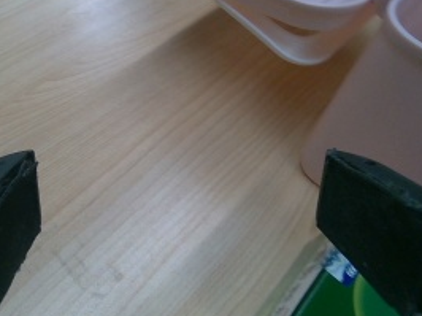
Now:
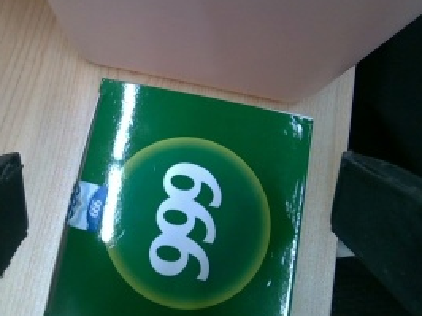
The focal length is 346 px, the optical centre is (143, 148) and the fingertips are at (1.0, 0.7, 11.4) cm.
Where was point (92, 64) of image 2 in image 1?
[304, 179]
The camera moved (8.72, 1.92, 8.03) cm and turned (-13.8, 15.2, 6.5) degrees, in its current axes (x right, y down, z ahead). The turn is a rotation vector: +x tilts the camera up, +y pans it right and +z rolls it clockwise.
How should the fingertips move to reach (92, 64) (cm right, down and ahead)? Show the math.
Same point in image 1: (304, 179)
Lens distortion: small
With the camera's turn undone = (304, 179) rotated by (13.8, -15.2, -6.5) degrees = (201, 83)
Disparity in x = 201 - 92 = 109 px
Pixels from centre = 201 - 143 = 58 px
Depth = (focal length * move right - pixels from centre * move ahead) / disparity = (346 * 8.72 - 58 * 8.03) / 109 = (3017.12 - 465.74) / 109 = 2551.38 / 109 = 23.4 cm
Right of the camera = (x - centre x) * depth / focal length = (92 - 143) * 23.4 / 346 = -3.4 cm
Down from the camera = (y - centre y) * depth / focal length = (64 - 148) * 23.4 / 346 = -5.7 cm
Offset = (right, down, depth) - fingertips = (-3.4, -5.7, 23.4) - (1.0, 0.7, 11.4) = (-4.4, -6.4, 12.0) cm
Between the fingers? no
